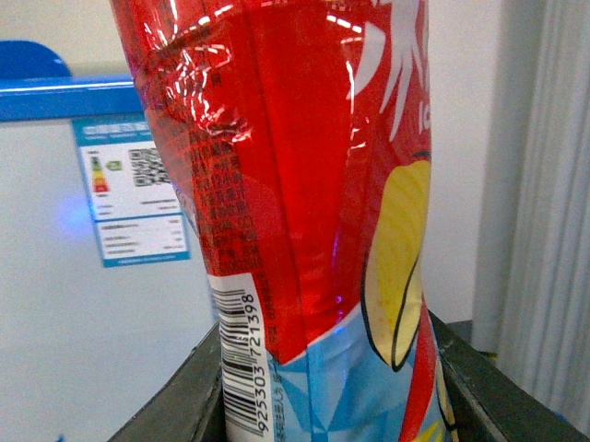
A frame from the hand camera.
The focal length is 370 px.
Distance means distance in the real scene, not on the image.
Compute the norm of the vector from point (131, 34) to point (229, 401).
around 70 mm
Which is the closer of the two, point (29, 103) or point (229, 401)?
point (229, 401)
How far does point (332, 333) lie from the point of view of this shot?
around 63 mm
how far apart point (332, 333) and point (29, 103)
around 289 mm
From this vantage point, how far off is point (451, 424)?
around 72 mm
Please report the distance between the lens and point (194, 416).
around 60 mm
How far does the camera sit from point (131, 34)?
around 66 mm
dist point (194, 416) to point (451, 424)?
around 50 mm
